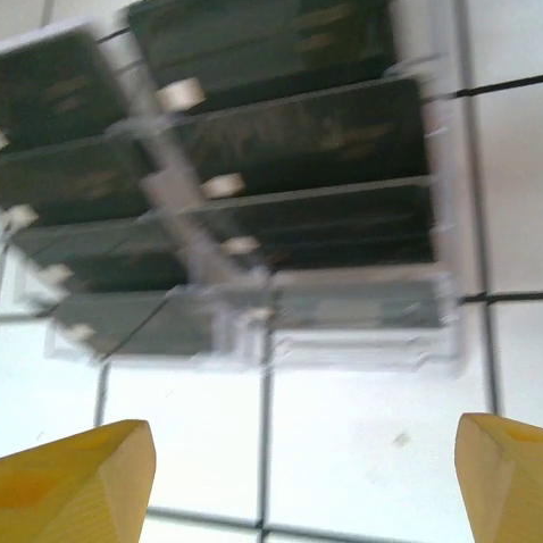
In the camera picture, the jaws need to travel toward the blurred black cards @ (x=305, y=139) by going up.
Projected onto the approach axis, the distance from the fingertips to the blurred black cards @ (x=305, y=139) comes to 3.1 inches.
